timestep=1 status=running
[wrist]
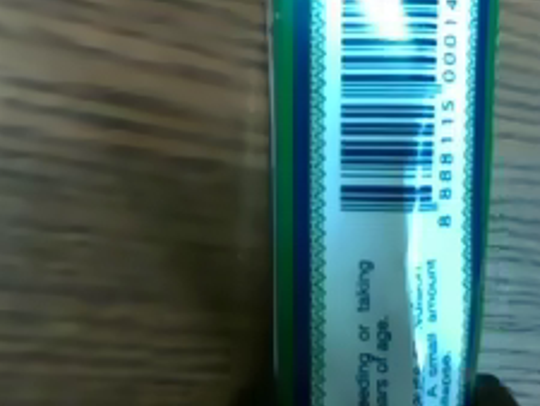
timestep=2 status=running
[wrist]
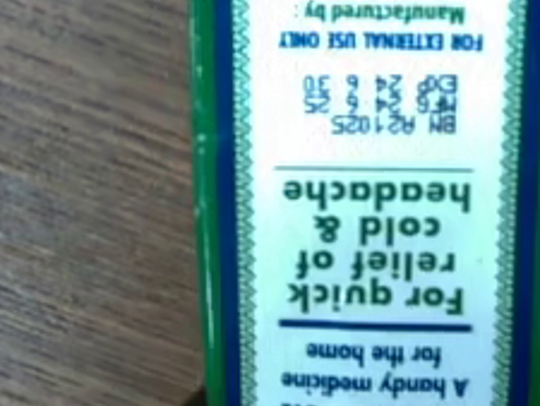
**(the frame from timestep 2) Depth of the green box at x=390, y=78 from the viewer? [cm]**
6.0 cm

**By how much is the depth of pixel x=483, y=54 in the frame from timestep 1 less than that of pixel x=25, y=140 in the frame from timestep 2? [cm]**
2.4 cm

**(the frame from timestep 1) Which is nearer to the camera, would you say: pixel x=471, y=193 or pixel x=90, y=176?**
pixel x=471, y=193

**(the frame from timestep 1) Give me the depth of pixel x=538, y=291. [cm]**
13.1 cm

